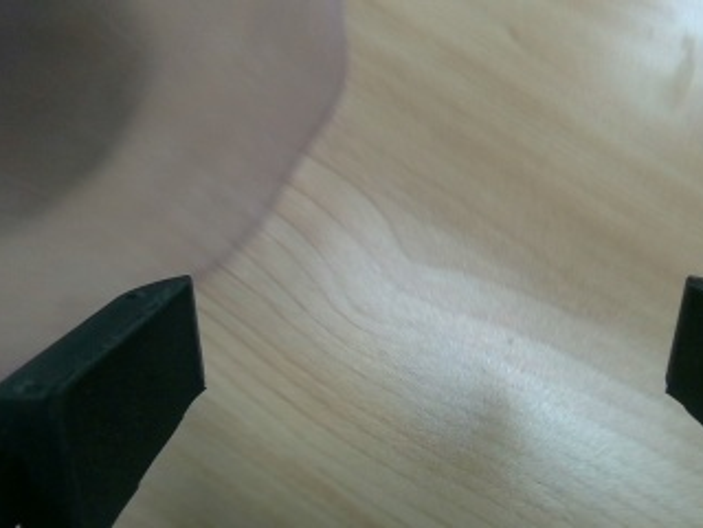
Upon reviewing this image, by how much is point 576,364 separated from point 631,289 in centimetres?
3.4

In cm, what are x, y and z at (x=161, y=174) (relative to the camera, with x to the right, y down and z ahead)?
(-6.7, -3.2, 17.6)

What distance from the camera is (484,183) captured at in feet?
0.561

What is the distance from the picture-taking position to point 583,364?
149 mm

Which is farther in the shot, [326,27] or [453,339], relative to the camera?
[326,27]

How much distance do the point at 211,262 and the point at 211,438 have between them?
0.183 feet

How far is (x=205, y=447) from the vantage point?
0.144 meters

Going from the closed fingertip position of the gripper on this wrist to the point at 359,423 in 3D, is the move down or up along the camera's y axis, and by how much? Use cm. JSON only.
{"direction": "down", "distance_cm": 4.0}

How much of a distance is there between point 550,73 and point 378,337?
128mm

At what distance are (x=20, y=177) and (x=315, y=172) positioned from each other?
10.3 centimetres

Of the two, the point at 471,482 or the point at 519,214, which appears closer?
the point at 471,482

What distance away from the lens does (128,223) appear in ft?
0.556

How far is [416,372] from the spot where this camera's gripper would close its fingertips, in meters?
0.046

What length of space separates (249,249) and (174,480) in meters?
0.073

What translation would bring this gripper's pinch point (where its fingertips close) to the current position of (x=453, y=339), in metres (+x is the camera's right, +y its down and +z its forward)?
(0.015, 0.016, 0.042)

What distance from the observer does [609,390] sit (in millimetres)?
146

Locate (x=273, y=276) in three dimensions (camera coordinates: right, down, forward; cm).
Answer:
(-2.6, 0.4, 16.2)

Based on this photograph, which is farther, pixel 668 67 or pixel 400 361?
pixel 668 67

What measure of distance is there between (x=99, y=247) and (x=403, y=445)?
119 millimetres

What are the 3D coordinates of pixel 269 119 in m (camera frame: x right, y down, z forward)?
(-0.031, -0.054, 0.182)

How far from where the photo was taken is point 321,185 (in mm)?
173

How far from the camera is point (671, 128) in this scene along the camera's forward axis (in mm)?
178

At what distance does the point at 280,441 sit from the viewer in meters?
0.144

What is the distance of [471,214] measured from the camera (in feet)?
0.549

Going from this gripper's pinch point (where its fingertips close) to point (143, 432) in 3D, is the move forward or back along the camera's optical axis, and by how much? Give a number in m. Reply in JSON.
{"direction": "back", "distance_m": 0.037}
